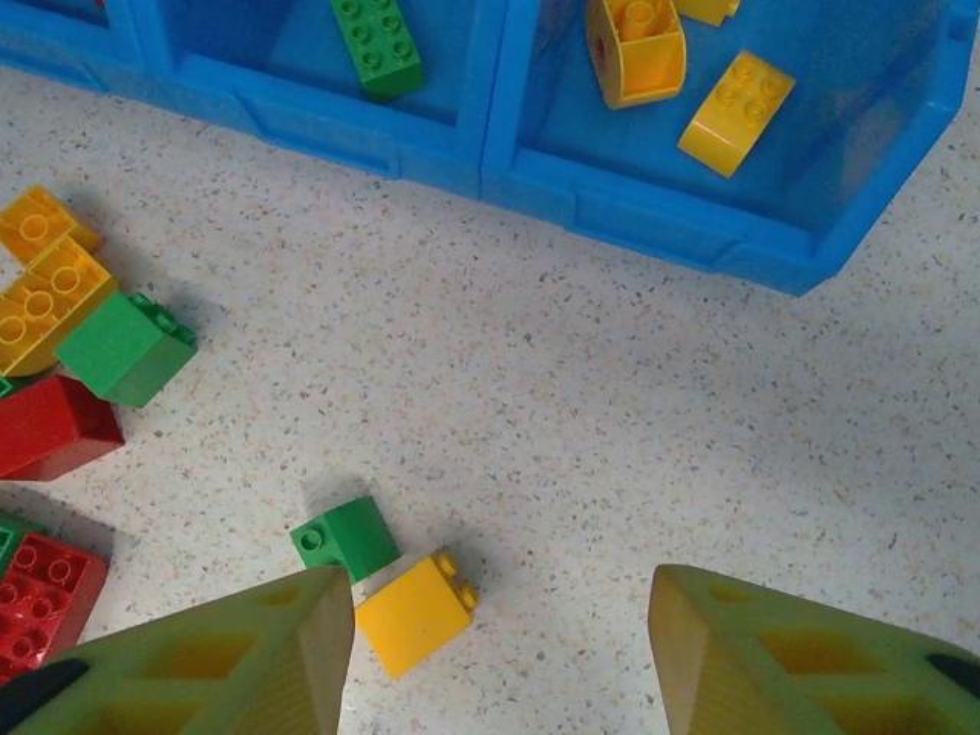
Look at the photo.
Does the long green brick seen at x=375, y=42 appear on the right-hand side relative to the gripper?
no

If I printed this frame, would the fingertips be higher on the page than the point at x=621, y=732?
Yes.

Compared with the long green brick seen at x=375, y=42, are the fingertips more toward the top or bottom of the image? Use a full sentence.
The fingertips are nearer the bottom of the image than the long green brick seen at x=375, y=42.

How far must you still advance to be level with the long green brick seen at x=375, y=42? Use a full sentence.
The long green brick seen at x=375, y=42 lies ahead of the gripper tips, along the gripper axis, by 27.3 centimeters.

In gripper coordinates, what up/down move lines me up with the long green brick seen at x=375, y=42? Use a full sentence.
The up/down offset of the long green brick seen at x=375, y=42 from the tool axis, in the end effector's frame, is 8.9 centimeters up.

